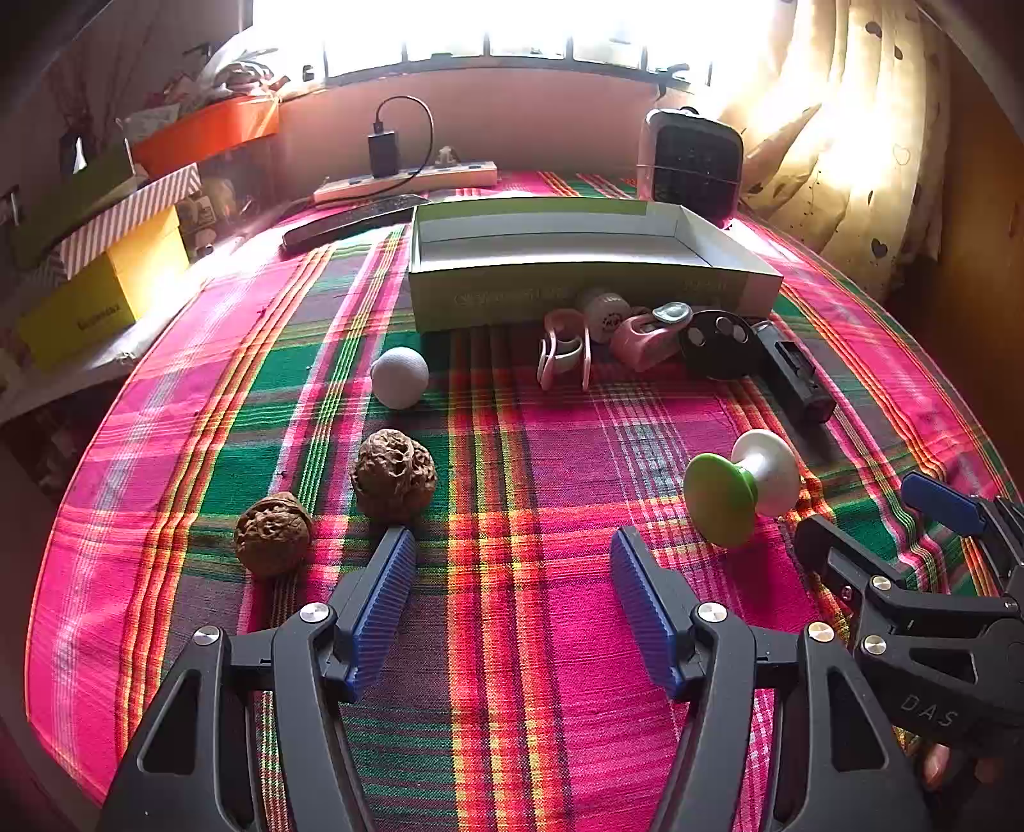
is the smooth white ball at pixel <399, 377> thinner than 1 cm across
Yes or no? No.
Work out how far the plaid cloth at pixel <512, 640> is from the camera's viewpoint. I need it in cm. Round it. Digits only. 10
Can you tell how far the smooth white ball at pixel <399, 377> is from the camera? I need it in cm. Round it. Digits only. 15
